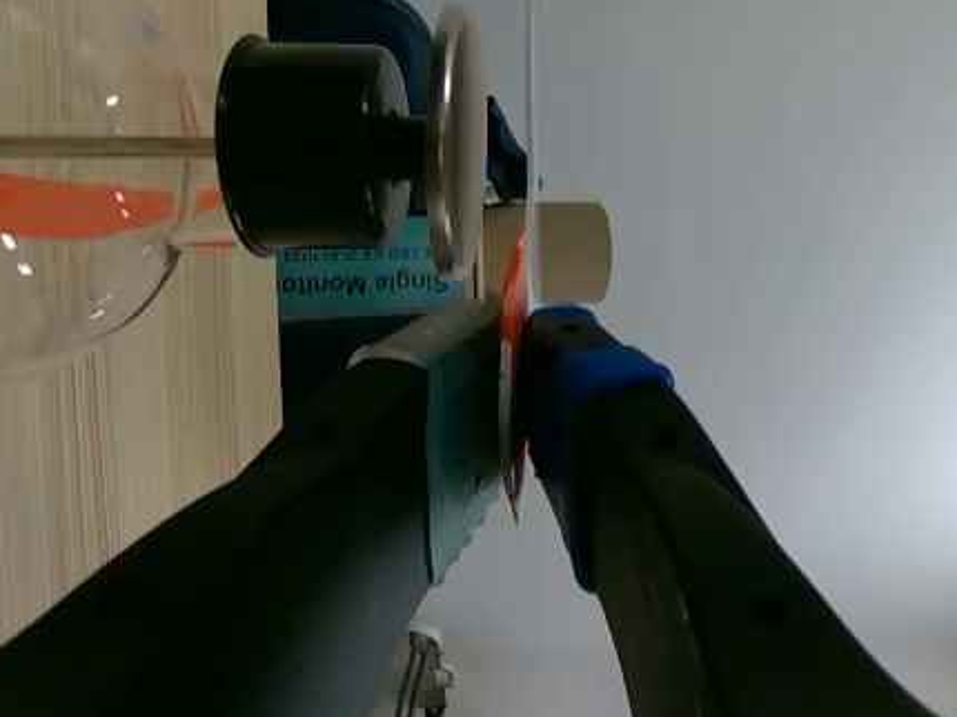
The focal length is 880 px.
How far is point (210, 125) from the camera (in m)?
0.148
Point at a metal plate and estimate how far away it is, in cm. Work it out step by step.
Location: (450, 141)
Edge pixels: (456, 5), (456, 279)
Apparent size = 279 - 5 = 274 px
True size ~ 4.6 cm
Depth = focal length * true size / apparent size = 880 * 4.6 / 274 = 14.8 cm
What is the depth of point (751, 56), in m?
0.977
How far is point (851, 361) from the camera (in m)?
1.414
